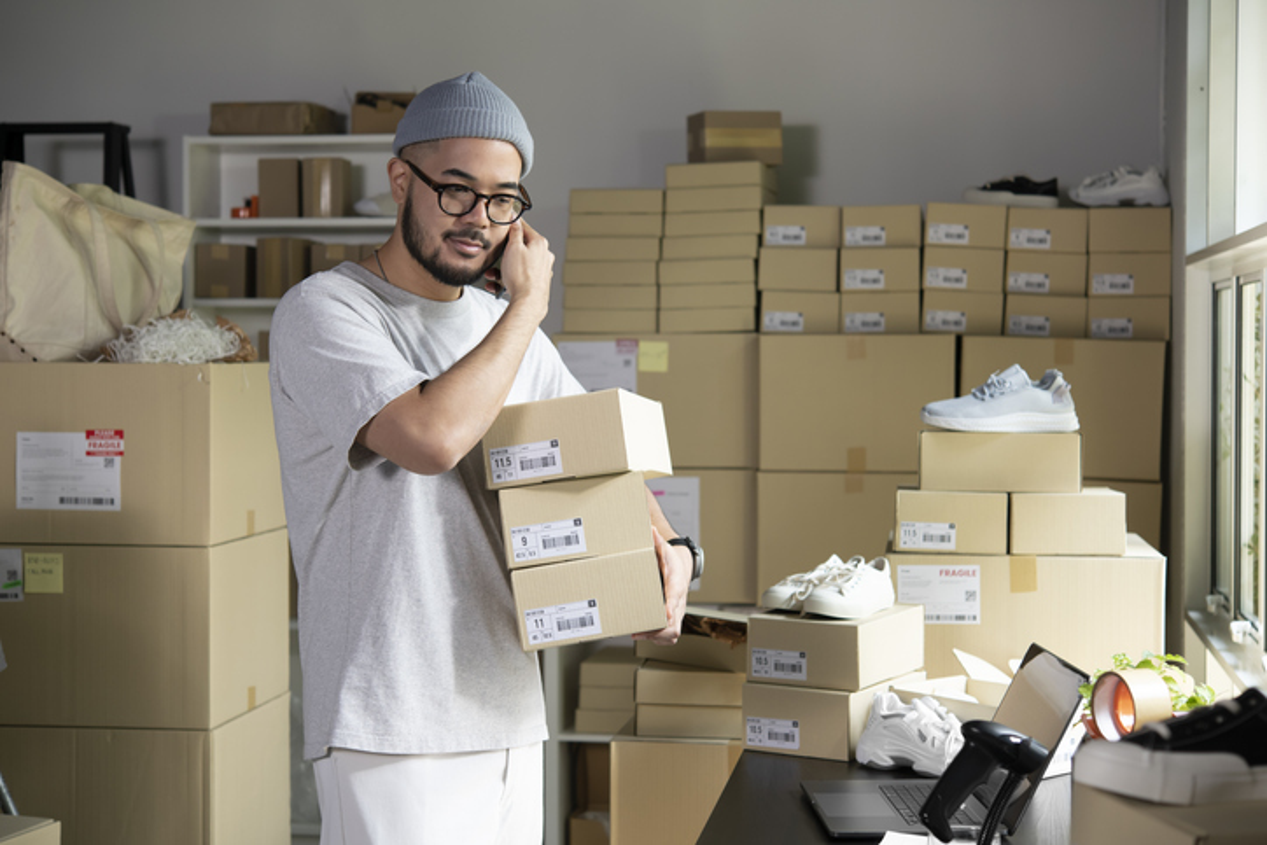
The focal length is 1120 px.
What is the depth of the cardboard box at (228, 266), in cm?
363.9
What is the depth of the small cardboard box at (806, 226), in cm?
316.4
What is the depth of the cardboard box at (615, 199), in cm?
323.8
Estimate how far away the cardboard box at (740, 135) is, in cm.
327.5
